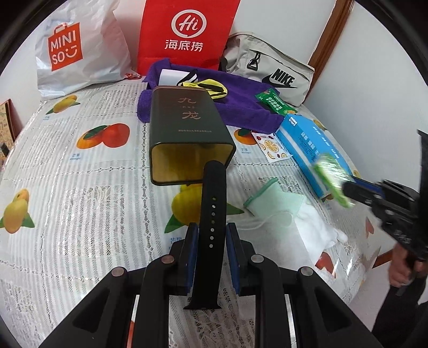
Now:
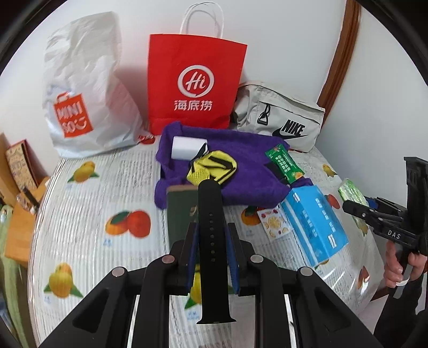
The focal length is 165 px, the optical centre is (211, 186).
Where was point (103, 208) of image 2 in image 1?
[78, 128]
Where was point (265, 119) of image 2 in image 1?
[255, 65]
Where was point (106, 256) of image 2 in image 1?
[70, 171]
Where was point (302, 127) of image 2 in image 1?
[292, 79]
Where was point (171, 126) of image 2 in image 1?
[160, 62]
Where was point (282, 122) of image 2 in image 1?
[272, 70]
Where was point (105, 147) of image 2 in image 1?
[91, 78]
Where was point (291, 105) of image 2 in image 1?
[281, 58]
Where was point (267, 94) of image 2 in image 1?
[257, 44]
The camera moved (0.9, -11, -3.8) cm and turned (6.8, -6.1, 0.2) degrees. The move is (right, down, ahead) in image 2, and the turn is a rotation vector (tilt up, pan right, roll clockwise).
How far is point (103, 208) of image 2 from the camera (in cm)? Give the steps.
Match in image 1: (78, 128)
Lens distortion: too large to triangulate
Estimated depth ≈ 25.4 cm
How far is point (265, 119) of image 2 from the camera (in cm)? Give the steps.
Match in image 1: (255, 65)
Lens distortion: too large to triangulate
Estimated depth ≈ 43.0 cm
